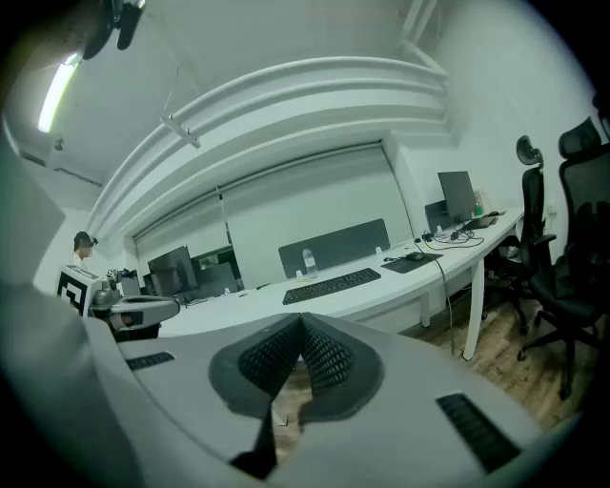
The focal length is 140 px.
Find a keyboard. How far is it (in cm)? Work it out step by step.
Position in the image: (330, 285)
Edges: (283, 299), (378, 272)
Span in pixels = √((378 − 283)² + (299 − 272)²) = 99 px
True span ≈ 44.0 cm
Distance = focal length × true span / span in pixels = 140 × 44.0 / 99 = 62.2 cm
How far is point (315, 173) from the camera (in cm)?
129.7
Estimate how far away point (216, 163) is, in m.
1.129
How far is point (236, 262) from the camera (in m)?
1.324
